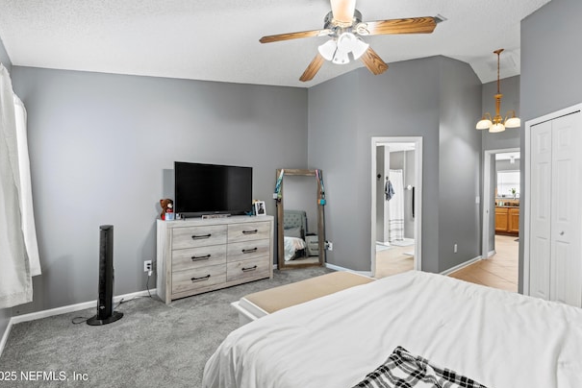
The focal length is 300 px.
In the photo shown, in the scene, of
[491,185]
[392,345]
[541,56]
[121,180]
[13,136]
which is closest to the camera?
[392,345]

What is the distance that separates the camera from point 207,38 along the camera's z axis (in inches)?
114

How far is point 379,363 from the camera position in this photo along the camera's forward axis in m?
1.06

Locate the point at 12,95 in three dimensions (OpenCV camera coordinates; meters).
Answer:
(-2.24, -0.79, 2.40)

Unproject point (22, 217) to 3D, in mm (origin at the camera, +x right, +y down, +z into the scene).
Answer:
(-2287, 200, 2553)

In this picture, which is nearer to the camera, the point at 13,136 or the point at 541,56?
the point at 13,136

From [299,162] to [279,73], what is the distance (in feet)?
4.59

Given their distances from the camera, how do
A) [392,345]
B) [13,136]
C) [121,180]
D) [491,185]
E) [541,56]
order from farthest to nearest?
[491,185] > [121,180] > [541,56] > [13,136] > [392,345]

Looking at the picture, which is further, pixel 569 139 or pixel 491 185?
pixel 491 185

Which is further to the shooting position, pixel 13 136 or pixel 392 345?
pixel 13 136

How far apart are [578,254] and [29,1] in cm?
457

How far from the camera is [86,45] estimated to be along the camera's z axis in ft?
9.15

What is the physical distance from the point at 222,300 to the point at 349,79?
331 cm

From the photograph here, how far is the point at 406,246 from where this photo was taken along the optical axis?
20.9ft

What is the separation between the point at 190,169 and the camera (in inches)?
141

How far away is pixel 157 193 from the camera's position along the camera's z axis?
3625mm

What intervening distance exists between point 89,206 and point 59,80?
53.6 inches

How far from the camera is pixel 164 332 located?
2652 millimetres

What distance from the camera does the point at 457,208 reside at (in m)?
4.37

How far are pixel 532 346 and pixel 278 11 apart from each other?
8.86 ft

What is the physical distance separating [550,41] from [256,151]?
11.0 feet

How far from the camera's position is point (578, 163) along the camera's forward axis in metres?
2.37

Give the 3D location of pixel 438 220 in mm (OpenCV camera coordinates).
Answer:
(1961, 351, 4019)
